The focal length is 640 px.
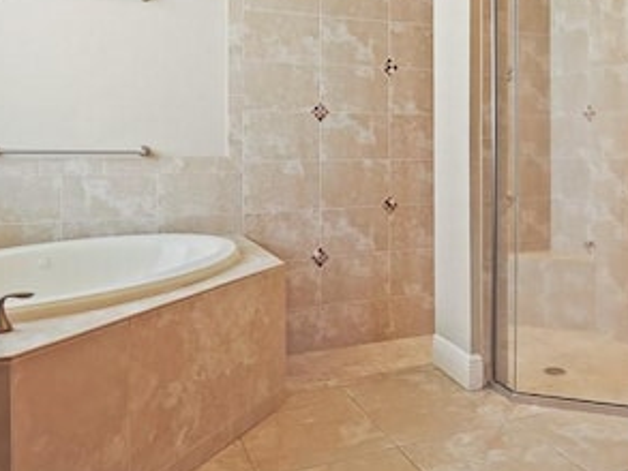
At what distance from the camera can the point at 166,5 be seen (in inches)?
111

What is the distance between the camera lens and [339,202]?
312cm

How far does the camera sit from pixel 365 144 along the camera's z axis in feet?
10.2

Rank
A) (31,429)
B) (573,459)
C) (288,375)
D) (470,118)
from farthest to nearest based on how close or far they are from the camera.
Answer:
(288,375)
(470,118)
(573,459)
(31,429)

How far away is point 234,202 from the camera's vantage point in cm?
299

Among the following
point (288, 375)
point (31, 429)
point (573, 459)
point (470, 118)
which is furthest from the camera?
point (288, 375)

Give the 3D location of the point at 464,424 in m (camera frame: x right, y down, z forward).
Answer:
(0.51, 0.63, 2.20)

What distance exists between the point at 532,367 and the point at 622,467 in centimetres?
82

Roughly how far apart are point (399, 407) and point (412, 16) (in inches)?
73.2

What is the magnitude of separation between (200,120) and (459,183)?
3.92ft

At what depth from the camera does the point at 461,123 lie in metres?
2.44

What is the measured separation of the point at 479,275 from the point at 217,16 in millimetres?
1618

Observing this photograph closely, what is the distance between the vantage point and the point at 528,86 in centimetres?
261

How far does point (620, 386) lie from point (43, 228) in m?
2.35

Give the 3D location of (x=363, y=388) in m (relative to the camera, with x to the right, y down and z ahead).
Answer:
(0.21, 0.58, 2.59)

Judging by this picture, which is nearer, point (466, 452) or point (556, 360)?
point (466, 452)

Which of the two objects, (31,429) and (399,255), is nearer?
(31,429)

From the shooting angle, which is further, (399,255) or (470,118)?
(399,255)

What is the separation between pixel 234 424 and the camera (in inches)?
87.0

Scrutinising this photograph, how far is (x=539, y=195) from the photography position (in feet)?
9.20

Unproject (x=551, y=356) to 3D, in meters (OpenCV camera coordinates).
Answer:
(1.05, 0.53, 2.78)

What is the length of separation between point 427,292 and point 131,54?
1.79 metres

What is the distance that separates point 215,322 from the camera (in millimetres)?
2097
